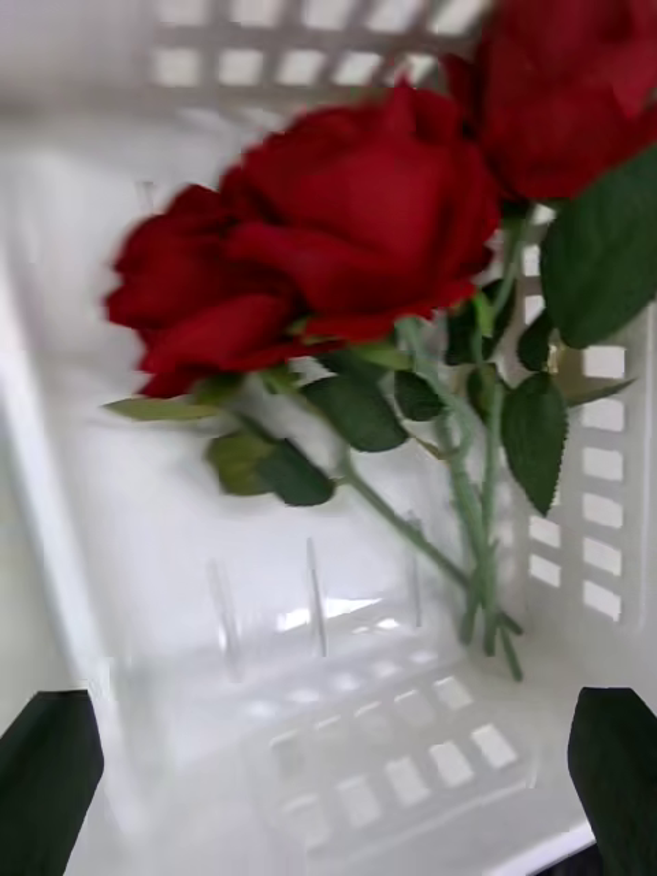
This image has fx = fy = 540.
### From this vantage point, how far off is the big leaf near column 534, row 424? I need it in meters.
0.221 meters or so.

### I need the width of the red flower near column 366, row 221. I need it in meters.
Just about 0.089 meters.

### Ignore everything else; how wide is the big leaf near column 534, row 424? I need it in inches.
Close to 1.0 inches.

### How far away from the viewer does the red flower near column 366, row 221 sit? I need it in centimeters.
18.4 centimeters.

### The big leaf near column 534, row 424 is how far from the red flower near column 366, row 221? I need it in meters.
My estimate is 0.106 meters.

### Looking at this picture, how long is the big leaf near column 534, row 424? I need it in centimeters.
It comes to about 5.5 centimeters.

